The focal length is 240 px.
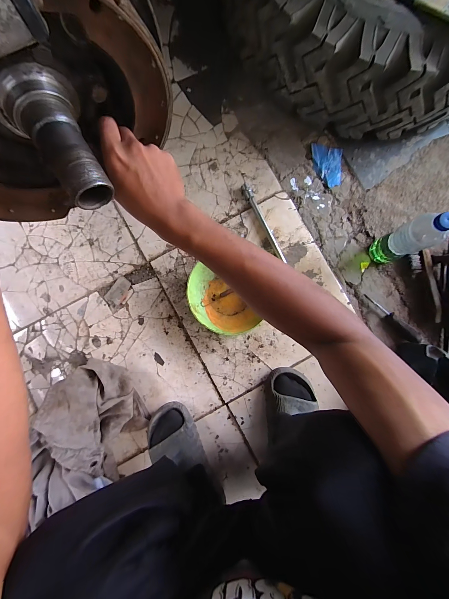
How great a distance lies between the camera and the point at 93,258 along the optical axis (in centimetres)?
62.7

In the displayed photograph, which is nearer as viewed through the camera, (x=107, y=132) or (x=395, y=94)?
(x=107, y=132)

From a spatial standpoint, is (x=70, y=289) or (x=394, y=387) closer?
(x=394, y=387)

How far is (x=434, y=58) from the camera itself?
0.444 metres

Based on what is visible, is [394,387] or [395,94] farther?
[395,94]

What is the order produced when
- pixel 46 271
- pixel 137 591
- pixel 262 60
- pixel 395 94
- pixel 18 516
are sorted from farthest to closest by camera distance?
1. pixel 46 271
2. pixel 262 60
3. pixel 395 94
4. pixel 18 516
5. pixel 137 591

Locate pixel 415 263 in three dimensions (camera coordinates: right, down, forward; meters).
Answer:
(0.476, -0.089, 0.608)

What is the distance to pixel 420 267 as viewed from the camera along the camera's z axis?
1.974 ft

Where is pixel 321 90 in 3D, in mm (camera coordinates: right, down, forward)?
(206, -444, 518)

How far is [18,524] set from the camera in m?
0.226

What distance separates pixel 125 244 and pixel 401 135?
2.485ft

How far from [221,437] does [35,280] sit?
0.609 meters

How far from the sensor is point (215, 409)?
0.597 m

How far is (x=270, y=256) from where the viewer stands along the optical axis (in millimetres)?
300

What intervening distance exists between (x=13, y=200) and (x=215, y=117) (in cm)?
56.1

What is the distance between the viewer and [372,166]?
0.648 m

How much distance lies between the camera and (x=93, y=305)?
622 millimetres

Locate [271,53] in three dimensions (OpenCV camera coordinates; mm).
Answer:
(99, -521, 516)

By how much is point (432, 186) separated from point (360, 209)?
0.208m

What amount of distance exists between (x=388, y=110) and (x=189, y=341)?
2.229ft

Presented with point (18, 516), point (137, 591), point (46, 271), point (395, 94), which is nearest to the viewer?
point (137, 591)

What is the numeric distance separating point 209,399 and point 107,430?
24.1cm

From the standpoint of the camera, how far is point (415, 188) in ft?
2.144
